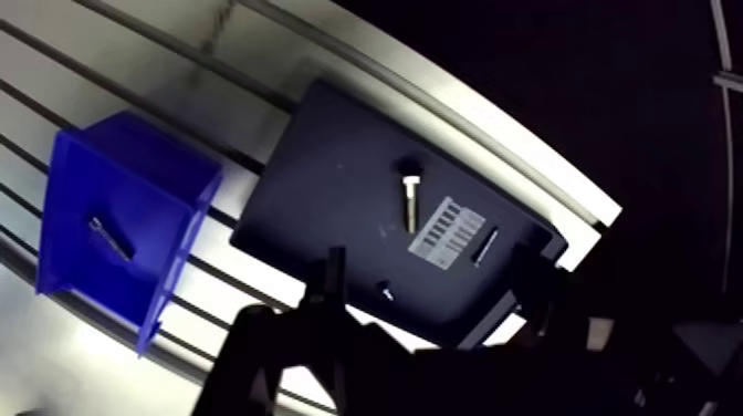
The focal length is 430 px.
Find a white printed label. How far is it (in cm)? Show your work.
Pixel: (454, 222)
Edges: (427, 259), (466, 208)
Apparent size = √((466 − 427)² + (259 − 208)²) = 64 px
Actual size ≈ 4.8 cm
Depth = focal length × actual size / apparent size = 430 × 4.8 / 64 = 32.2 cm
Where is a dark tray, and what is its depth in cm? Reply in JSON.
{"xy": [326, 199], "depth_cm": 29.4}
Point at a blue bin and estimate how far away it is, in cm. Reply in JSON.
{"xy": [122, 232], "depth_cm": 31.7}
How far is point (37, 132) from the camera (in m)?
0.281
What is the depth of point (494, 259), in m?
0.313
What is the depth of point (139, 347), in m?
0.281
